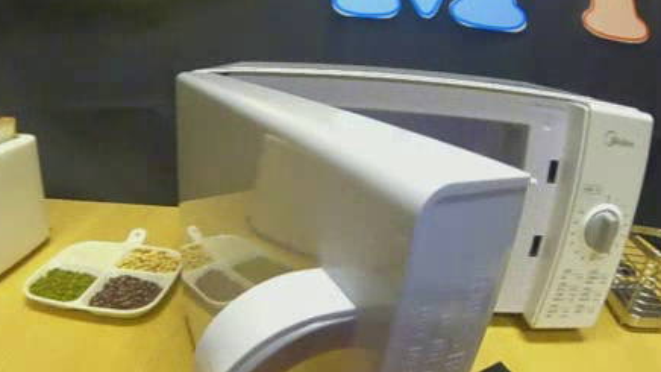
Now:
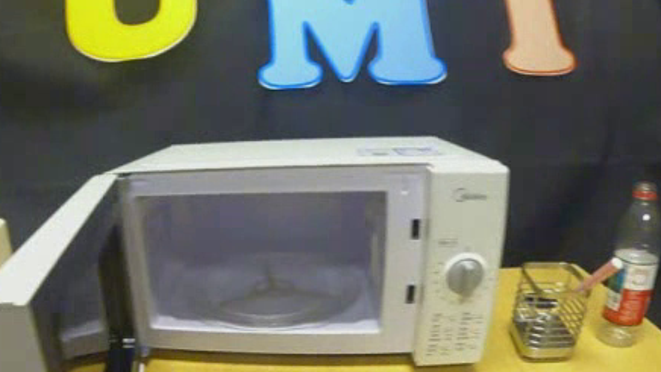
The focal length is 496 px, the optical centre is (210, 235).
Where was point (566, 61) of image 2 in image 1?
[640, 31]
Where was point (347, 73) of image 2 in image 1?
[427, 9]
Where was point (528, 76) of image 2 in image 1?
[604, 40]
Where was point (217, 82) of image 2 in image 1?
[283, 4]
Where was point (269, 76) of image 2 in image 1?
[343, 2]
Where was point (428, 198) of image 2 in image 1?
[574, 137]
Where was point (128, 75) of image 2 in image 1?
out of view
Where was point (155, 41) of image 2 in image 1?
out of view
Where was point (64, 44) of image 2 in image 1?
out of view
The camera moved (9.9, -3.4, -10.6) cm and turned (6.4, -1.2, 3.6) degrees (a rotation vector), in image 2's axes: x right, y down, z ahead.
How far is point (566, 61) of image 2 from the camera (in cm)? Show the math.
Same point in image 1: (640, 31)
Lens distortion: too large to triangulate
Depth ≈ 71.8 cm
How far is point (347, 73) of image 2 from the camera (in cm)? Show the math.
Same point in image 1: (427, 9)
Lens distortion: too large to triangulate
Depth ≈ 83.2 cm
